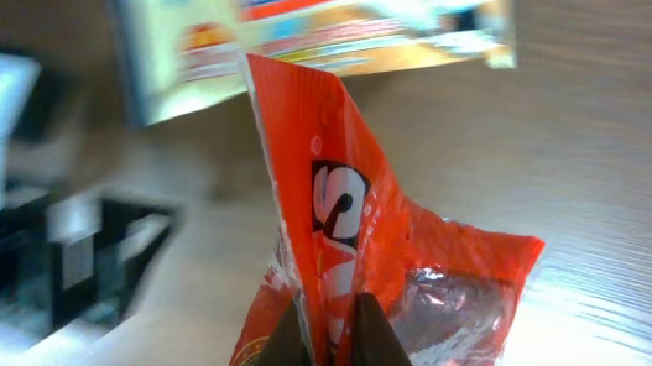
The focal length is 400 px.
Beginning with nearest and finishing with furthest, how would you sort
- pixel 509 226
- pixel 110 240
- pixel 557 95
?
1. pixel 110 240
2. pixel 557 95
3. pixel 509 226

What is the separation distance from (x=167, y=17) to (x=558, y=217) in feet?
0.883

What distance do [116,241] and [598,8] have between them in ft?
0.948

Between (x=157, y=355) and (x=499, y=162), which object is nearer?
(x=499, y=162)

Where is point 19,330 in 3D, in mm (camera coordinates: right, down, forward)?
(-134, 65, 179)

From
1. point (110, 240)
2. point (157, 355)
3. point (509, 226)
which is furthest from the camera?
point (157, 355)

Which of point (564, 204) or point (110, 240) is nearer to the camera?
point (110, 240)

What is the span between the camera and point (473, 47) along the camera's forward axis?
8.24 inches

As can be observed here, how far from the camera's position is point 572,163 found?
246 millimetres

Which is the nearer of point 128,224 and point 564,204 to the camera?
point 128,224

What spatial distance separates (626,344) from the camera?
0.273 metres

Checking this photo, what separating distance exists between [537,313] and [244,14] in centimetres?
26.9

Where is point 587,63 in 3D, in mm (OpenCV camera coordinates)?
(155, -71, 231)

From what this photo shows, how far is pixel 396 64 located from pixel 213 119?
0.405ft

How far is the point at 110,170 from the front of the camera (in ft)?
0.917

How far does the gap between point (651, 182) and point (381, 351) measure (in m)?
0.264

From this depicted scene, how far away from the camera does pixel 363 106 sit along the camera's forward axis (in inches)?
9.88

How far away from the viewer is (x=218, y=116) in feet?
0.861

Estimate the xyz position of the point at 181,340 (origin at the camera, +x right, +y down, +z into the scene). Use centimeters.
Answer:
(-10.9, 11.9, 30.9)

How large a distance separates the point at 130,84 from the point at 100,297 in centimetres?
12.6

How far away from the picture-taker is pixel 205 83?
0.758 feet

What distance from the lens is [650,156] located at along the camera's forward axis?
0.789 feet

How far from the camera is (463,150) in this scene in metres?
0.251
